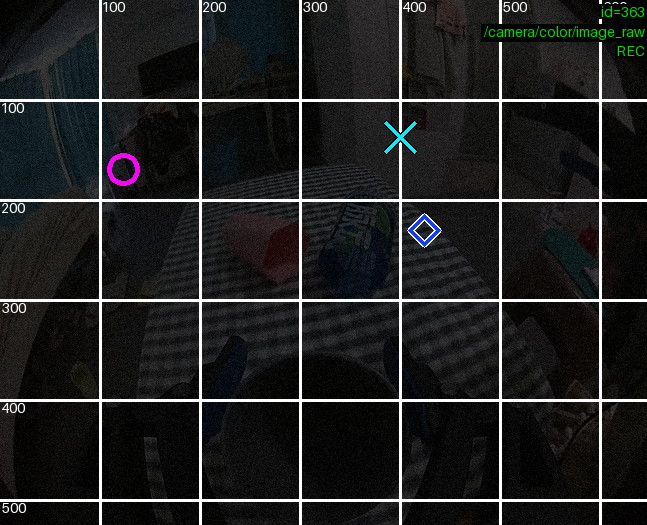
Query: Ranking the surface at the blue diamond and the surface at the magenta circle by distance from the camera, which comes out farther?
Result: The surface at the magenta circle
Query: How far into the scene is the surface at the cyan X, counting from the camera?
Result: 1143 mm
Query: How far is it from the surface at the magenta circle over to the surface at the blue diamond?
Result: 2856 mm
